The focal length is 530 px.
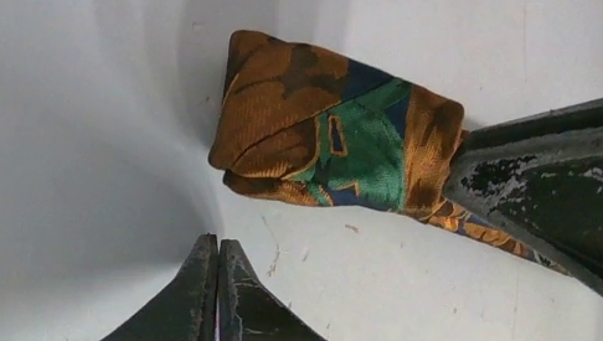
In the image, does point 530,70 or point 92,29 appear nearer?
point 92,29

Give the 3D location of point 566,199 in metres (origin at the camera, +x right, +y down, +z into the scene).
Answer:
(0.054, 0.006, 0.119)

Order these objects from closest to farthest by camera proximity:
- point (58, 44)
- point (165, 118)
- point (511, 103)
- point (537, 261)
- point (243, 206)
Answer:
point (58, 44), point (165, 118), point (243, 206), point (511, 103), point (537, 261)

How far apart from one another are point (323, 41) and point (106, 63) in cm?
7.4

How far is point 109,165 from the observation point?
0.13m

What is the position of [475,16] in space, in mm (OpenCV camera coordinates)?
(69, -62, 228)

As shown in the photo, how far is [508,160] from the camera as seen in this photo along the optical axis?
12.4 cm

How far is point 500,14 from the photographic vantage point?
9.48 inches

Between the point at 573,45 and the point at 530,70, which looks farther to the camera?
the point at 573,45

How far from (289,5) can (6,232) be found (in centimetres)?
10.2

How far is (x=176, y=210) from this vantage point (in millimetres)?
144

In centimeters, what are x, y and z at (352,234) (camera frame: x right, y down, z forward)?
(1.8, 2.3, 19.4)

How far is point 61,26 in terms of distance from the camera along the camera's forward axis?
117 mm

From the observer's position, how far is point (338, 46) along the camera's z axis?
17.8cm

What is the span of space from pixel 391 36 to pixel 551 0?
0.12 m

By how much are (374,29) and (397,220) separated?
2.80 inches

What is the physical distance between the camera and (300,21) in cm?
16.6

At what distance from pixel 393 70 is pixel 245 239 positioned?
0.276 feet

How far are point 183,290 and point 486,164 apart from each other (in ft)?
0.24

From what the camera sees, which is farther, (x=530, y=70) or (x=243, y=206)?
(x=530, y=70)

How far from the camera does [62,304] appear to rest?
4.90 inches

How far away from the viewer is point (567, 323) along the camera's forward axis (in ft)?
1.08

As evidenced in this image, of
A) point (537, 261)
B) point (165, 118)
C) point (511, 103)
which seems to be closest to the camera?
point (165, 118)
